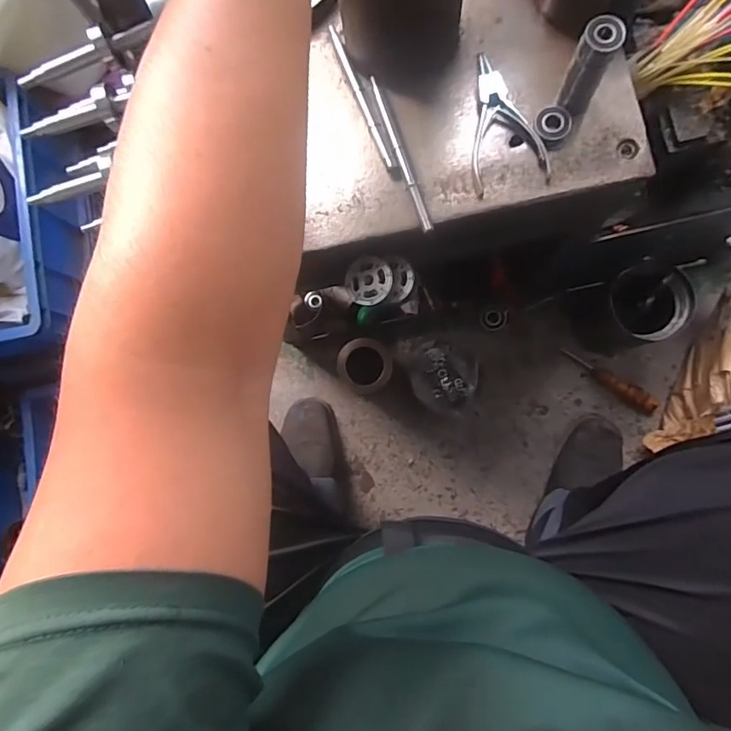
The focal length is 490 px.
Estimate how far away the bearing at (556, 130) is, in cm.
46.8
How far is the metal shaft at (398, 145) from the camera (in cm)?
47.2
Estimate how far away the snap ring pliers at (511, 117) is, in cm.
47.1
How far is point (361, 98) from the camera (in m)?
0.479
